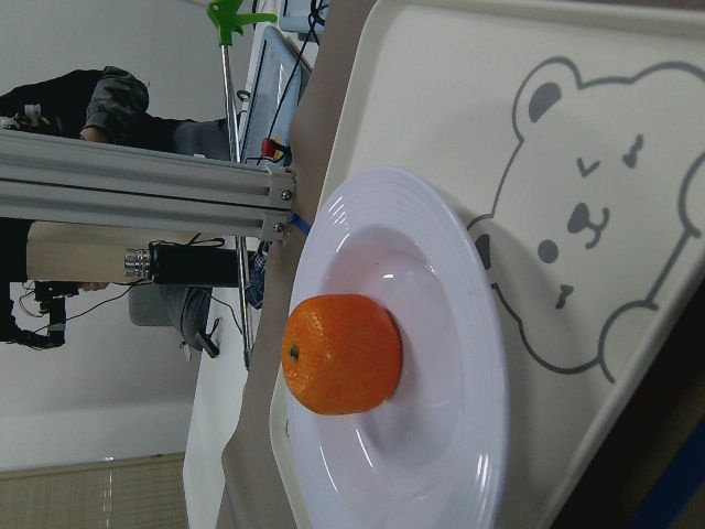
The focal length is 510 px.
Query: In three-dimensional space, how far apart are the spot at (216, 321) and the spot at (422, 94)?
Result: 39.8 in
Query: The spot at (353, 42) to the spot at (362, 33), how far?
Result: 1.7 in
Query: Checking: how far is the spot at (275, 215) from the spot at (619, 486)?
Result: 14.2 in
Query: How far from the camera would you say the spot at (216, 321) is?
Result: 47.4 in
